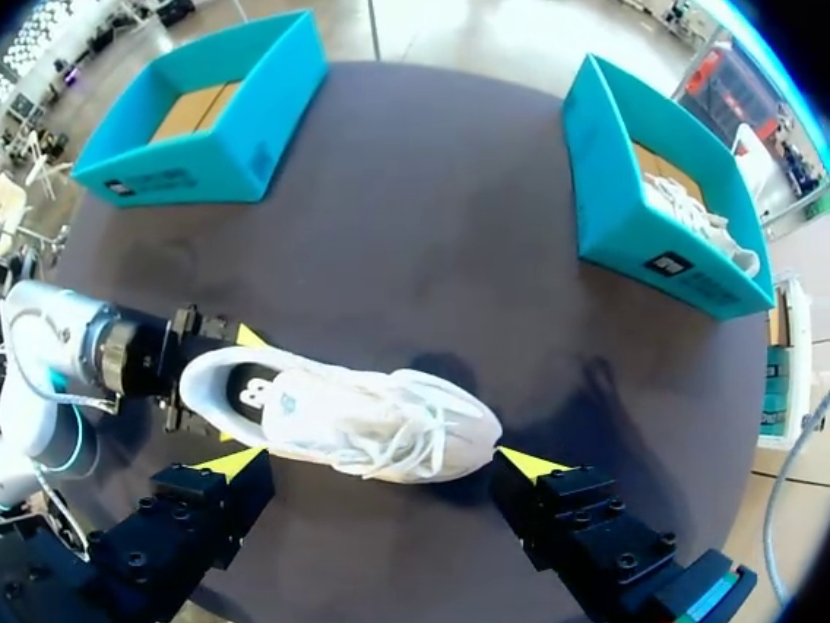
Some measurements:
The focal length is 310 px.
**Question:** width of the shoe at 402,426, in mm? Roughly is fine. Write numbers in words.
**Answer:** Seventy-six millimetres

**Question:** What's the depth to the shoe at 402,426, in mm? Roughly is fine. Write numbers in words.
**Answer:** Two hundred twenty millimetres

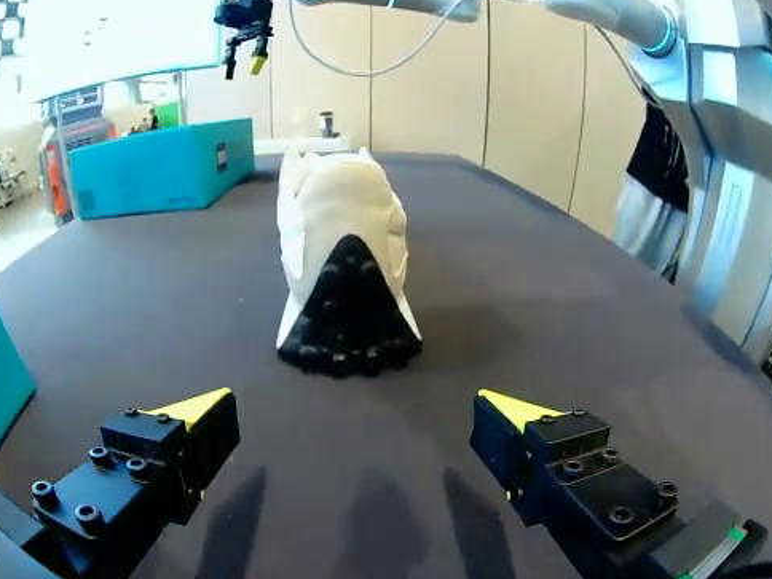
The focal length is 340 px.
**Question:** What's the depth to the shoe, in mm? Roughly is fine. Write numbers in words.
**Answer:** One hundred eighty-two millimetres

